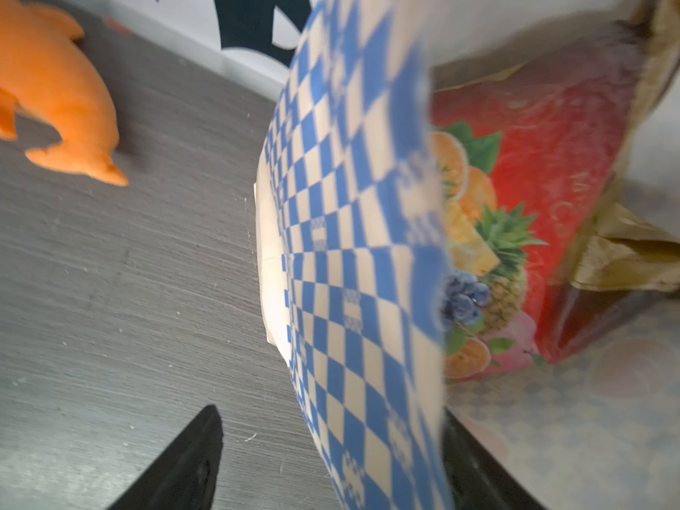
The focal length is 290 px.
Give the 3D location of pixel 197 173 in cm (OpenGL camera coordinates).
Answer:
(-14.3, 7.6, -28.1)

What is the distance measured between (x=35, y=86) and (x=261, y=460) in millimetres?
339

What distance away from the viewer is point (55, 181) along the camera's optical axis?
0.822ft

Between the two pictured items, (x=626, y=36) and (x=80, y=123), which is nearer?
(x=626, y=36)

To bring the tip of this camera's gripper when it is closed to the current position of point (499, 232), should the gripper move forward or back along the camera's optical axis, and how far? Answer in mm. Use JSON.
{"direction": "forward", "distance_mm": 55}

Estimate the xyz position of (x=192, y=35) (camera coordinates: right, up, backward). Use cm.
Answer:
(-15.5, 21.6, -29.7)

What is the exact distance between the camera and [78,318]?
0.247 m

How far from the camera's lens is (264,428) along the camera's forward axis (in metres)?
0.276

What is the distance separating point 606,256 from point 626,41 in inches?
4.64

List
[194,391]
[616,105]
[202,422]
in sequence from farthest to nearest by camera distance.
[194,391] → [616,105] → [202,422]

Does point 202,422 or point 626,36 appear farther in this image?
point 626,36

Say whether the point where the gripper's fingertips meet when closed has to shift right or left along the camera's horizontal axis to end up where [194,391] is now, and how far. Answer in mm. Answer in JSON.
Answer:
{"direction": "left", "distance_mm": 135}

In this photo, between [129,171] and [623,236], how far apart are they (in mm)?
407

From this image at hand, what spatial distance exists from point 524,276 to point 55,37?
1.164 feet

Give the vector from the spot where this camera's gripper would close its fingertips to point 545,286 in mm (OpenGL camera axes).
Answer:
(110, 36, -58)

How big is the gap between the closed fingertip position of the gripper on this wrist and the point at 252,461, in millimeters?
236

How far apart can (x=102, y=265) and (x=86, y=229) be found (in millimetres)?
34

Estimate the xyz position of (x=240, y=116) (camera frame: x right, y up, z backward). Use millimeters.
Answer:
(-105, 136, -297)

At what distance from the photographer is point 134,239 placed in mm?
262

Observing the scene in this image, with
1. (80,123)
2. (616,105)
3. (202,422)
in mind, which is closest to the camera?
(202,422)

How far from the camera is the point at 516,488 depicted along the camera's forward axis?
0.061 m

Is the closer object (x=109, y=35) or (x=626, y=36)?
(x=626, y=36)

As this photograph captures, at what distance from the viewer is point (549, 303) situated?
159mm

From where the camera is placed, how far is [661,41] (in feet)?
0.498

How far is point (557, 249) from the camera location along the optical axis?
15.0 centimetres

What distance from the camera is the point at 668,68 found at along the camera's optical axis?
5.97 inches

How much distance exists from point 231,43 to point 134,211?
18.7cm
